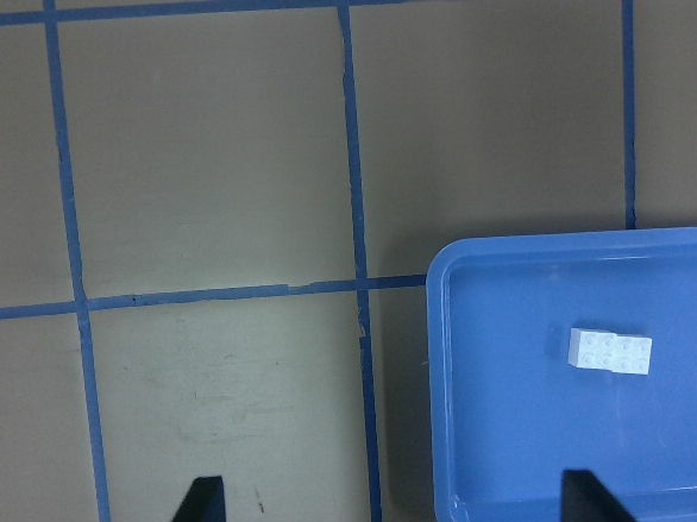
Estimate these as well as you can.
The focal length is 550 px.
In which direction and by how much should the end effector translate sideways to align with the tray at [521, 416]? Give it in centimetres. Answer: right: 14.3
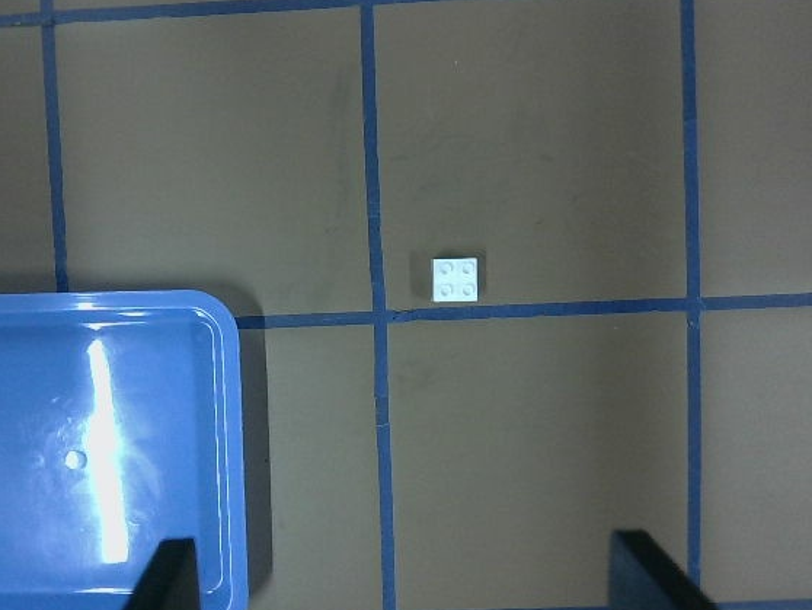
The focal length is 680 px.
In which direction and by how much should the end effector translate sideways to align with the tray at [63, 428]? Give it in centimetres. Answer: left: 23.8
